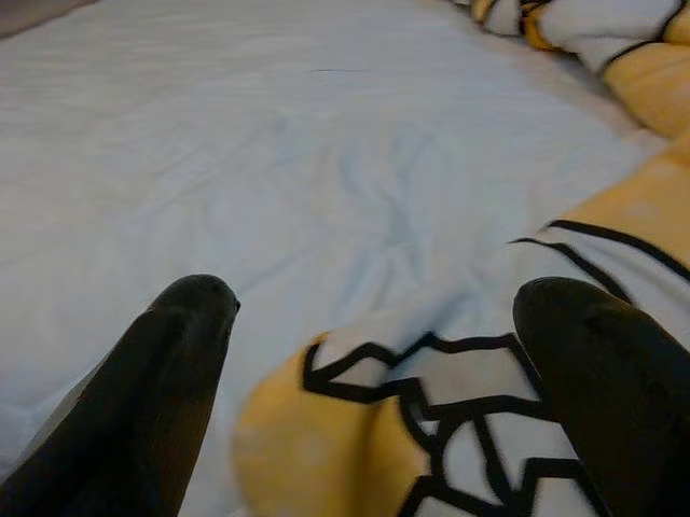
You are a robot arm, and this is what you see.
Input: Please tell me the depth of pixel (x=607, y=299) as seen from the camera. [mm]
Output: 81mm
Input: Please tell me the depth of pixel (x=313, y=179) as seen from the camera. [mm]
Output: 289mm
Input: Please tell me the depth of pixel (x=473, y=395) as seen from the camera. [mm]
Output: 146mm
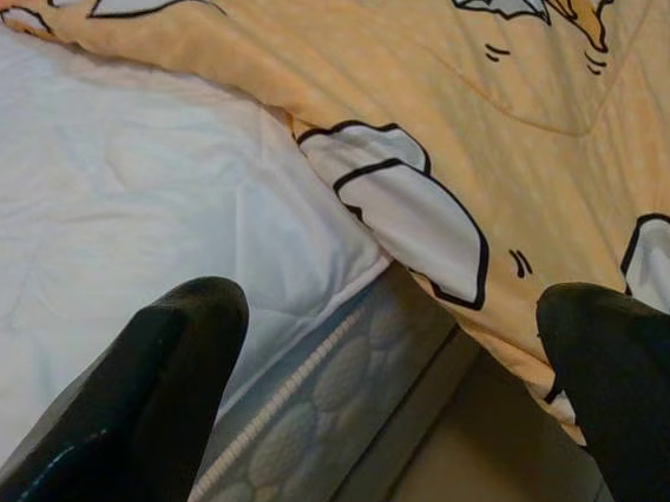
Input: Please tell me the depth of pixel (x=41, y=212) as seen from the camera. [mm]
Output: 336mm
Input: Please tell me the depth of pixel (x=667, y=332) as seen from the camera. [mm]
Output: 69mm
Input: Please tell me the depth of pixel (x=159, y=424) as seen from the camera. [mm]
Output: 65mm
